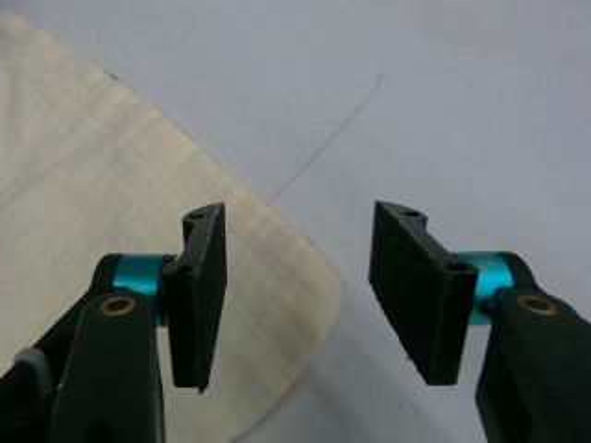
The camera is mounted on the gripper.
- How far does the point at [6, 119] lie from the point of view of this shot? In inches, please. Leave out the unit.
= 7.8
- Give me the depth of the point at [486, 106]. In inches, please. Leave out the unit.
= 6.9
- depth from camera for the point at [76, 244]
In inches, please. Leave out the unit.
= 6.3
